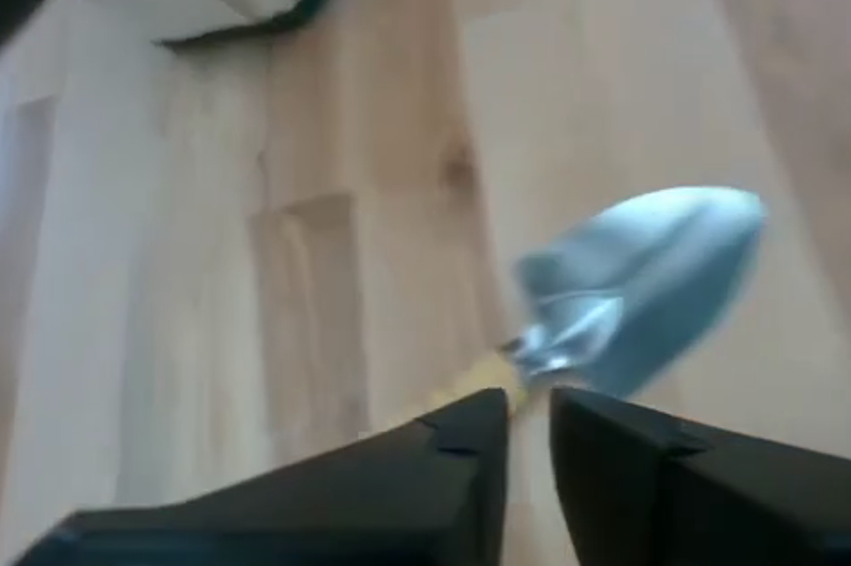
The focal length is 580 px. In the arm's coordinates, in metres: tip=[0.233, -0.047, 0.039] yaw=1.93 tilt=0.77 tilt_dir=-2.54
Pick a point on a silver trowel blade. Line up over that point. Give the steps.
Silver trowel blade: at (629, 285)
Spot straight below the gripper: (559, 456)
Error right in the image ≈ 0.023 m
Error up in the image ≈ 0.046 m
Image right, in the arm's axes = (cos(yaw), sin(yaw)) = (cos(1.93), sin(1.93)) = (-0.352, 0.936)
Image up, in the arm's axes = (-sin(yaw), cos(yaw)) = (-0.936, -0.352)
Move = error right × image right + error up × image up = 0.023 × (-0.352, 0.936) + 0.046 × (-0.936, -0.352) = (-0.051, 0.005) m
Goal = tip + move = (0.233, -0.047) + (-0.051, 0.005) = (0.182, -0.042) m
Distance to move = √((-0.051)² + 0.005²) = 0.051 m
Already lined up (within 0.02 m)? 0.051 ≥ 0.02, so no
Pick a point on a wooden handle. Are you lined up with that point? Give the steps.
Wooden handle: at (491, 373)
Spot straight below the gripper: (559, 456)
Error right in the image ≈ -0.018 m
Error up in the image ≈ 0.024 m
Image right, in the arm's axes = (cos(yaw), sin(yaw)) = (cos(1.93), sin(1.93)) = (-0.352, 0.936)
Image up, in the arm's axes = (-sin(yaw), cos(yaw)) = (-0.936, -0.352)
Move = error right × image right + error up × image up = -0.018 × (-0.352, 0.936) + 0.024 × (-0.936, -0.352) = (-0.016, -0.025) m
Goal = tip + move = (0.233, -0.047) + (-0.016, -0.025) = (0.217, -0.072) m
Distance to move = √((-0.016)² + (-0.025)²) = 0.030 m
Lined up (within 0.02 m)? 0.030 ≥ 0.02, so no
